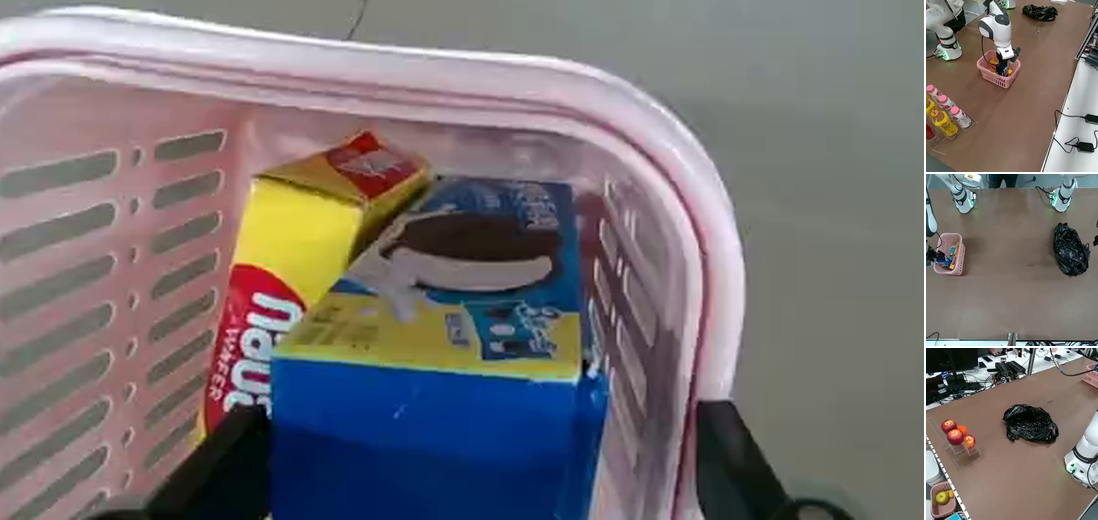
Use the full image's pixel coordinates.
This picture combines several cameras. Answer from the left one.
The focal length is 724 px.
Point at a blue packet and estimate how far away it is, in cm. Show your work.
Pixel: (433, 448)
Edge pixels: (273, 386), (605, 386)
Size in the image = 605 − 273 = 332 px
Real size ≈ 6.4 cm
Depth = focal length × real size ÷ size in the image = 724 × 6.4 ÷ 332 = 14.0 cm
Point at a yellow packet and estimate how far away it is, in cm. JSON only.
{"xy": [285, 282], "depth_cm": 22.2}
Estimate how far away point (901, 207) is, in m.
0.30
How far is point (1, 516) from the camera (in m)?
0.20
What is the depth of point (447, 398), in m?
0.14
